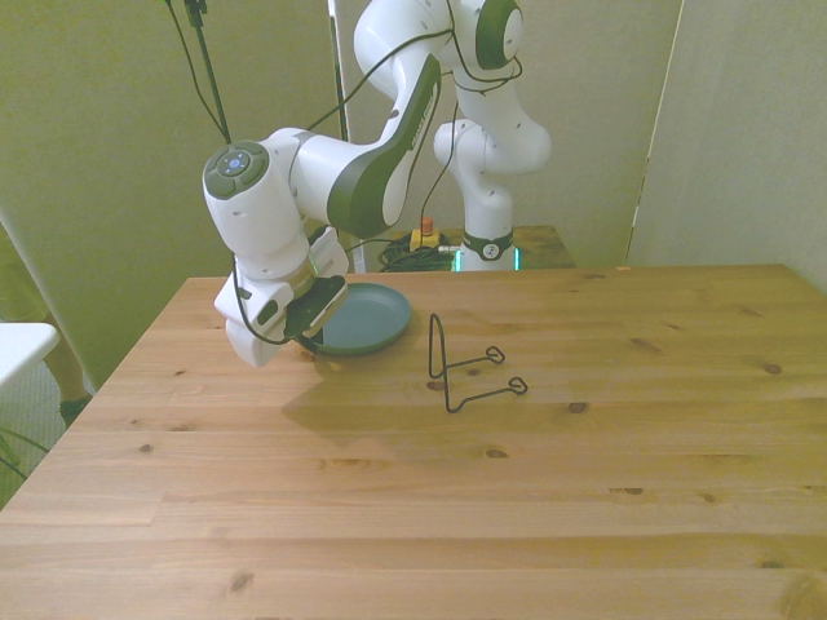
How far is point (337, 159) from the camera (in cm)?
54.1
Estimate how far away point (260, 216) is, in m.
0.511
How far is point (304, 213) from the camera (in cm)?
58.7
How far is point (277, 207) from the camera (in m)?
0.520
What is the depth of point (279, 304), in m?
0.604
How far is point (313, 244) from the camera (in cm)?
66.7
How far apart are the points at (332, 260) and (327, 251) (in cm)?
2.4
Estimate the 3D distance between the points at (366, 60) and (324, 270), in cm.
27.6
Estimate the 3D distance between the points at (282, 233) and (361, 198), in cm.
9.3
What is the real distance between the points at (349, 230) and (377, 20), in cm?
28.3
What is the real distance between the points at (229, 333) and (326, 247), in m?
0.166
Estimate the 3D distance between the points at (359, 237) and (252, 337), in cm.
17.9
